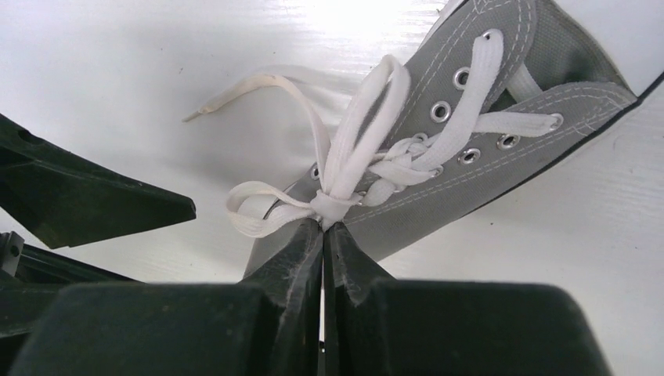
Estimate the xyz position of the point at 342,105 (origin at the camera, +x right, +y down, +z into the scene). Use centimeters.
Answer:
(0.8, -4.8, 20.0)

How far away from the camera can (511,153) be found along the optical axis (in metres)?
0.142

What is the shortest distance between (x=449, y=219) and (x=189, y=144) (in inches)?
7.27

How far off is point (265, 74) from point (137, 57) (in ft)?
0.329

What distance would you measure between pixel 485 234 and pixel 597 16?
0.119 meters

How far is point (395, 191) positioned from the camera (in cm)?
14.9

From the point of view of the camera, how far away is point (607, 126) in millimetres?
143

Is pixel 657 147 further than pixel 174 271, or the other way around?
pixel 174 271

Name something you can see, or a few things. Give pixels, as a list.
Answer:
- white lace [335,202]

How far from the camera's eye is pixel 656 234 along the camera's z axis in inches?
6.74

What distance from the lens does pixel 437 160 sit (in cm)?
13.4

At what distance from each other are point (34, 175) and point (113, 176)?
0.029 m

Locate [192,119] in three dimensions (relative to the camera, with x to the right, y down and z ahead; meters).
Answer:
(-0.096, -0.047, 0.237)

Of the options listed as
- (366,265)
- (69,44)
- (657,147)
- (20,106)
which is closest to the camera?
(366,265)

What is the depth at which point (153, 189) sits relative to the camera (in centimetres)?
17.5

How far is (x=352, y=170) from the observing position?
135 millimetres

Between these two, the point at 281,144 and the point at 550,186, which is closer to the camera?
the point at 550,186

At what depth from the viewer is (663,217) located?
0.550 feet
